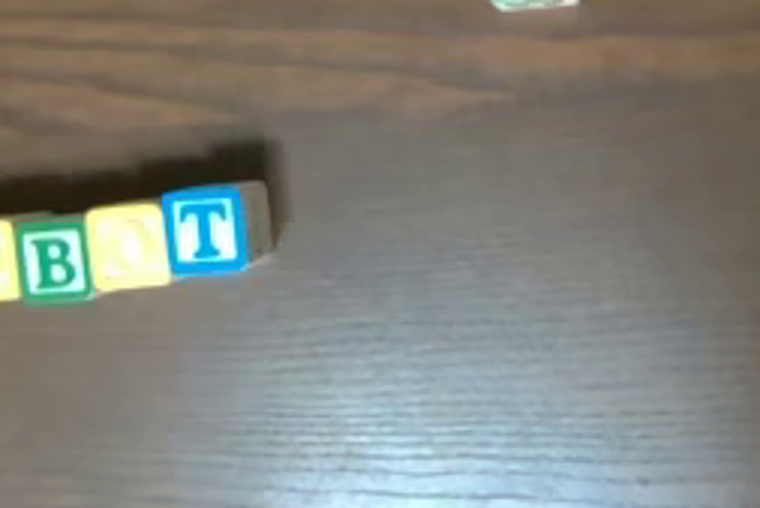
[request] Which side of the image, left or right, is farther from the yellow cube @ (127, 226)?
[reply] Right.
[request] From the viewpoint of someone looking out from the camera, is the yellow cube @ (127, 226) on their right or left?
[reply] Left.
